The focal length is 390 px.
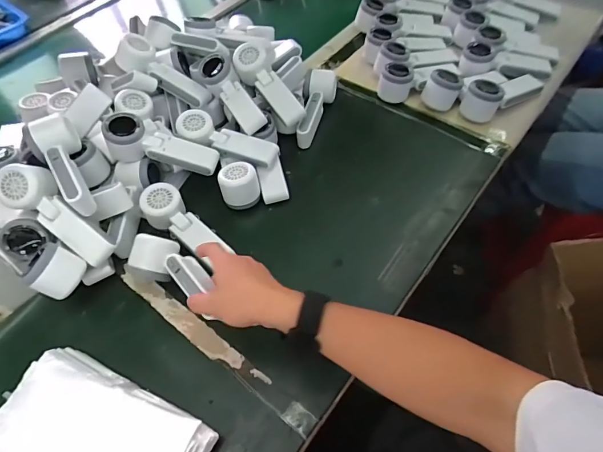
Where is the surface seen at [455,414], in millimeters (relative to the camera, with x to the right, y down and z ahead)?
(134, 164, 337)

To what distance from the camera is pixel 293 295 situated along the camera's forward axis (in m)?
0.397

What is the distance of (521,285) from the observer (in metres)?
0.855

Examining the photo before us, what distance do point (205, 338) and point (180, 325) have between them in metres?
0.039

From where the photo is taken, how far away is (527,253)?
42.57 inches

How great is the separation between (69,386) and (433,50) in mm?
849

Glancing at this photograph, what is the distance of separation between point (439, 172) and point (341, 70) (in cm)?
33.3

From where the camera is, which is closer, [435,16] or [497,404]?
[497,404]

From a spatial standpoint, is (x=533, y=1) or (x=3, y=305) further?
(x=533, y=1)

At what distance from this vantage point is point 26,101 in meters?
0.652

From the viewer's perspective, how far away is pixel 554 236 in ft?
3.168

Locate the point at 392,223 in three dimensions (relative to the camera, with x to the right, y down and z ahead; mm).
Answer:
(133, -4, 568)

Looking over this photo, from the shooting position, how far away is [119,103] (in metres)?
0.619

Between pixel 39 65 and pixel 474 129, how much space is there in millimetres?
1068

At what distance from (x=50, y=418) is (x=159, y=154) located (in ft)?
1.171

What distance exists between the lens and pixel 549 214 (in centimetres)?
93.6

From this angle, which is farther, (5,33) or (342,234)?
(5,33)

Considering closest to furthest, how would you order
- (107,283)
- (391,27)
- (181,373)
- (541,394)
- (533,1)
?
(541,394), (181,373), (107,283), (391,27), (533,1)

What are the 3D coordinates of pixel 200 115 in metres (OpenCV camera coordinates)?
(-0.160, -0.175, 0.612)

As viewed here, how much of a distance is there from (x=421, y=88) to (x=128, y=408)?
26.16 inches

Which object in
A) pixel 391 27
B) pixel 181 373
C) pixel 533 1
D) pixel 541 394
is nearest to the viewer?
pixel 541 394

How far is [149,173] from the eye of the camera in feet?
1.956

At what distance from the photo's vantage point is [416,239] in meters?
0.559
